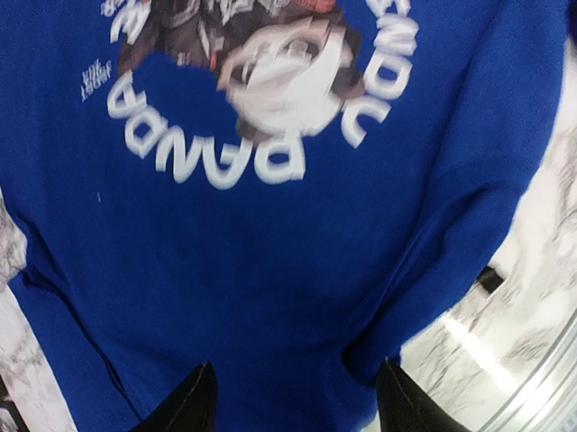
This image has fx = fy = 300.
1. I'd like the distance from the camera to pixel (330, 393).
Maybe 6.4 inches.
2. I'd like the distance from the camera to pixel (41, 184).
Maybe 6.8 inches.
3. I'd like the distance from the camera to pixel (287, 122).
Maybe 6.5 inches.
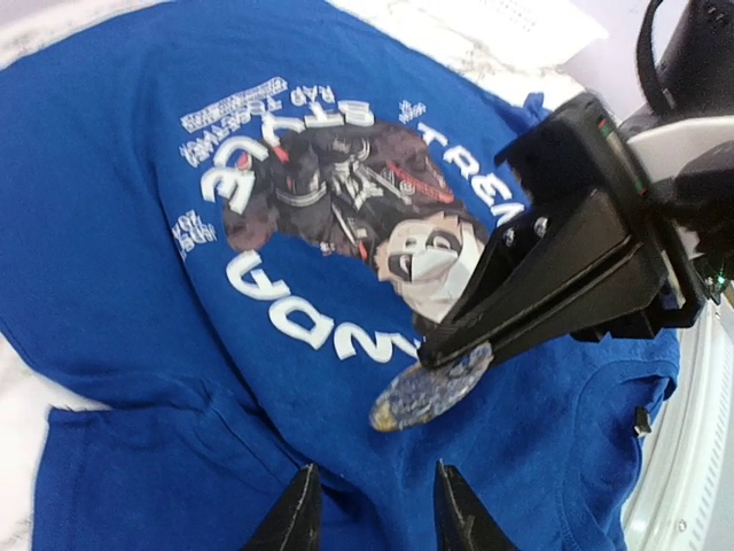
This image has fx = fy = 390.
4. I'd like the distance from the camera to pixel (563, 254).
Maybe 4.3 inches.
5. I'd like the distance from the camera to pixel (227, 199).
Maybe 7.9 inches.
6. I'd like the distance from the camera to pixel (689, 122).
Maybe 3.3 inches.
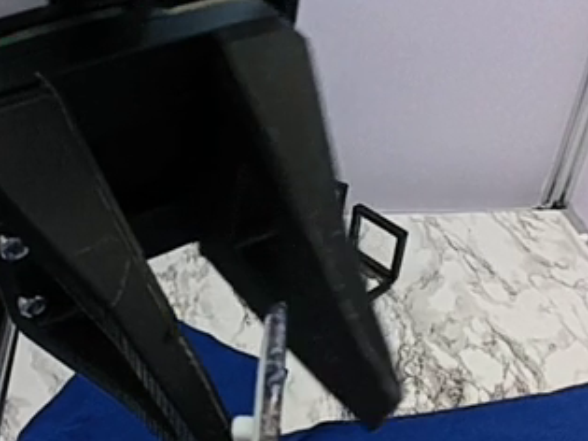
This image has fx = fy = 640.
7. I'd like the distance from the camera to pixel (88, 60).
Maybe 4.5 inches.
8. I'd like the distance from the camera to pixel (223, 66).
Maybe 4.9 inches.
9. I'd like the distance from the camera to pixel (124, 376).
Maybe 4.9 inches.
